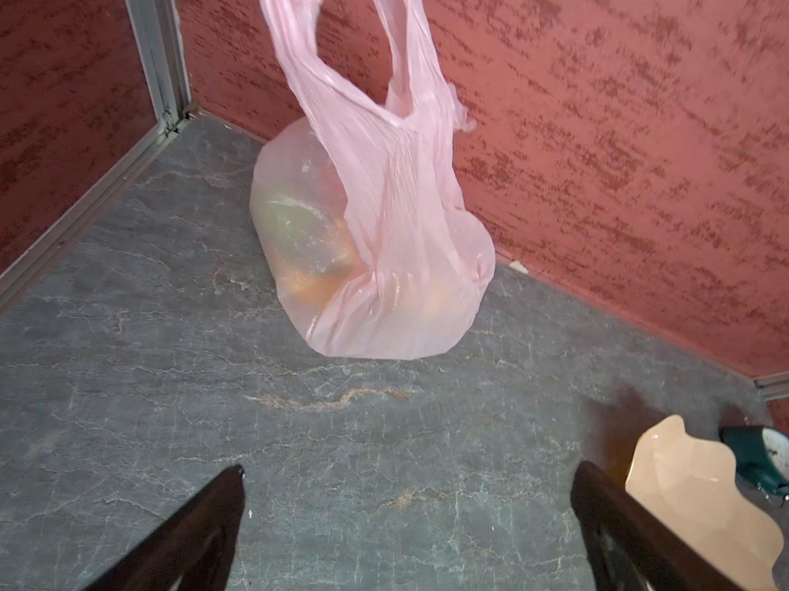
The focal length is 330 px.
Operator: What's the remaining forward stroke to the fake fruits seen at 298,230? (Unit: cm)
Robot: 27.5
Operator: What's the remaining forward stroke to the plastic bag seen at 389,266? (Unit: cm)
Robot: 20.7
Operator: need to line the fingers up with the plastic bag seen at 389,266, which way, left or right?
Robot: left
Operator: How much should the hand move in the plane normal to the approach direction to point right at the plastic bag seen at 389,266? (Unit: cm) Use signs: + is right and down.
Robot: (-1.3, 2.2)
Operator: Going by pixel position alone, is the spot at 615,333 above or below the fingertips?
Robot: above
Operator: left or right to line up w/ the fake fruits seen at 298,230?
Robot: left
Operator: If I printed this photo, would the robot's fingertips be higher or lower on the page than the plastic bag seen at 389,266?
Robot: lower
